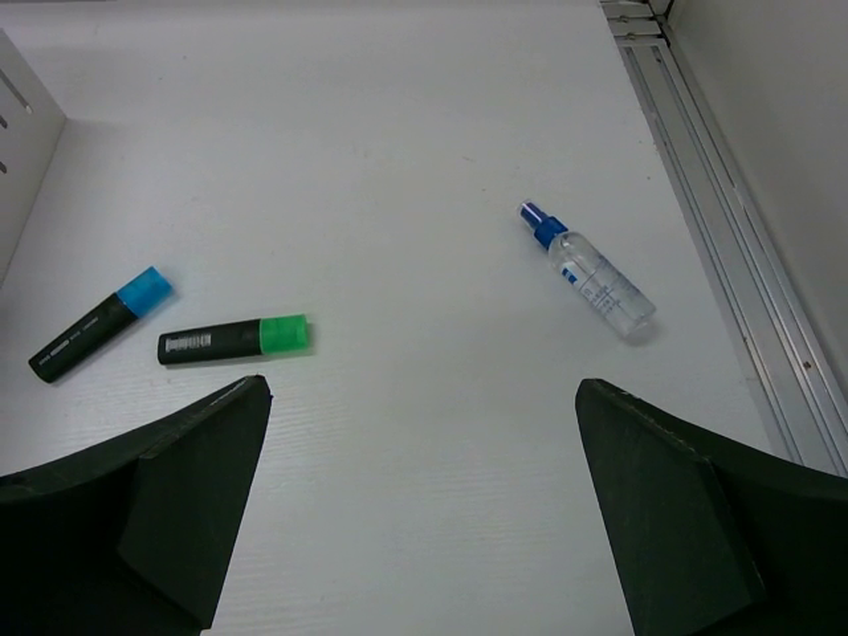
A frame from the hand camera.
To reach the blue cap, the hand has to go right.
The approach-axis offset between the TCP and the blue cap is 0.233 metres.
